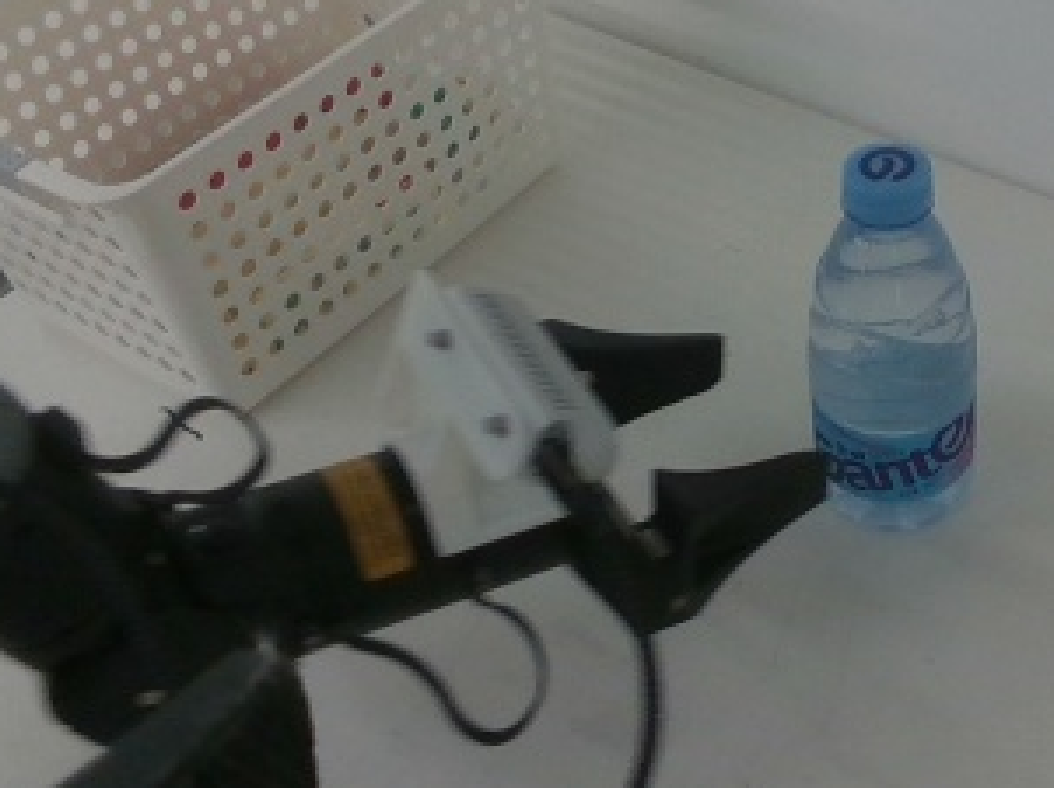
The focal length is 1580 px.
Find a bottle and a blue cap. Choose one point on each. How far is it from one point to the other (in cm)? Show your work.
Bottle: at (894, 313), depth: about 55.4 cm
Blue cap: at (887, 173), depth: about 52.3 cm
Gap in the image plane: about 4.6 cm
Depth gap = 55.4 - 52.3 = 3.1 cm
Distance = sqrt(gap in the image plane^2 + depth gap^2) = sqrt(4.6^2 + 3.1^2) = 5.5 cm
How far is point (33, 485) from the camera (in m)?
0.43
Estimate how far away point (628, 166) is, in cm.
81.3
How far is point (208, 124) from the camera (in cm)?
83.4
